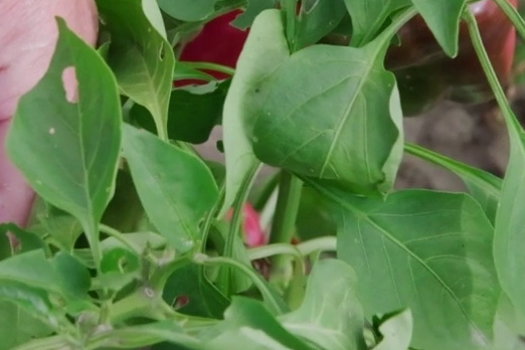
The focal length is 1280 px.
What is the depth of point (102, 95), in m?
0.345
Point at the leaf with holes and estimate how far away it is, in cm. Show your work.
Pixel: (71, 132)
Edges: (60, 18), (86, 230)
Size in the image = √((86 − 60)² + (230 − 18)²) = 214 px
Physical size ≈ 5.9 cm
Distance from the camera = focal length × physical size ÷ size in the image = 1280 × 5.9 ÷ 214 = 35.3 cm
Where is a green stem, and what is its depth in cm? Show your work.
Pixel: (493, 77)
Edges: (467, 12), (516, 136)
Size in the image = √((516 − 467)² + (136 − 12)²) = 133 px
Physical size ≈ 4.6 cm
Distance from the camera = focal length × physical size ÷ size in the image = 1280 × 4.6 ÷ 133 = 44.3 cm
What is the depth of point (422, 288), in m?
0.435
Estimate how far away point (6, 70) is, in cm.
43.5
